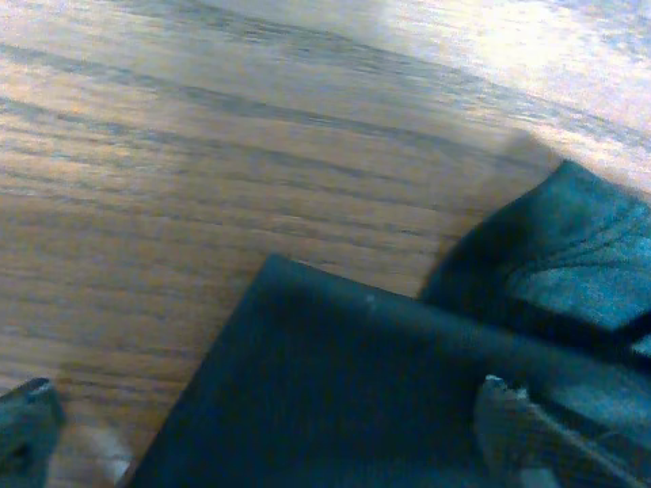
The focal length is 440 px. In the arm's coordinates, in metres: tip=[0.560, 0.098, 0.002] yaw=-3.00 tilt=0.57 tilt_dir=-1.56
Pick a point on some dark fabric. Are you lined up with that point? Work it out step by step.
Dark fabric: pixel (375, 395)
Spot straight below the gripper: (261, 389)
Gap right in the picture ≈ 0.027 m
Gap up in the picture ≈ -0.002 m
Picture right, in the arm's axes = (cos(yaw), sin(yaw)) = (cos(-3.00), sin(-3.00)) = (-0.990, -0.141)
Picture up, in the arm's axes = (-sin(yaw), cos(yaw)) = (0.141, -0.990)
Move = gap right × picture right + gap up × picture up = 0.027 × (-0.990, -0.141) + (-0.002) × (0.141, -0.990) = (-0.027, -0.002) m
Goal = tip + move = (0.560, 0.098) + (-0.027, -0.002) = (0.533, 0.096) m
Length of the move = √((-0.027)² + (-0.002)²) = 0.027 m
Lined up (within 0.02 m)? 0.027 ≥ 0.02, so no
